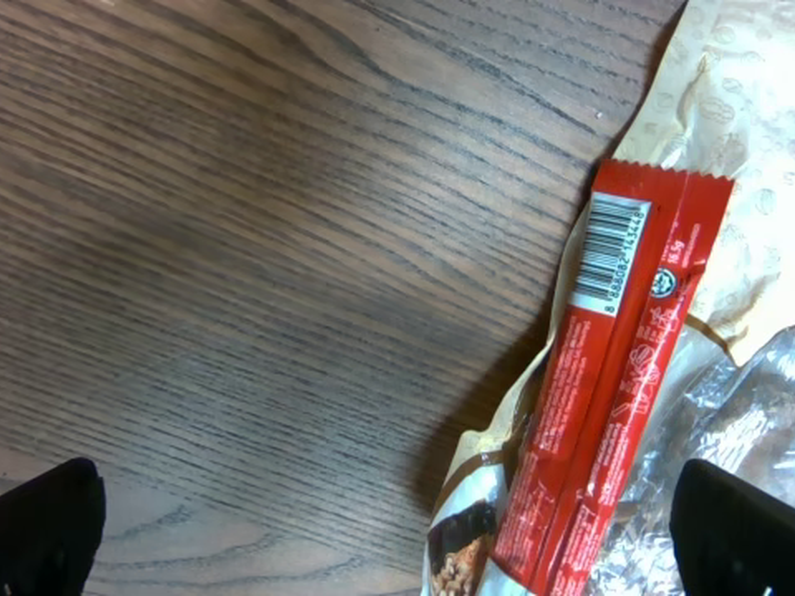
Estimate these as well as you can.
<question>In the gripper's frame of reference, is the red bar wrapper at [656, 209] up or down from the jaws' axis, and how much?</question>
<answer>up 1.2 inches</answer>
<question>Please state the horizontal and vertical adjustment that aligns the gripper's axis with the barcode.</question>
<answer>right 2.6 inches, up 1.1 inches</answer>
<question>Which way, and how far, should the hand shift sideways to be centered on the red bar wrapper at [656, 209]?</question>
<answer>right 2.9 inches</answer>
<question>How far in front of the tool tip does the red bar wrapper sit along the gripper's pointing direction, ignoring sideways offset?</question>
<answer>2.7 inches</answer>
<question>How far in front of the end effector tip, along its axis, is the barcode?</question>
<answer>2.9 inches</answer>
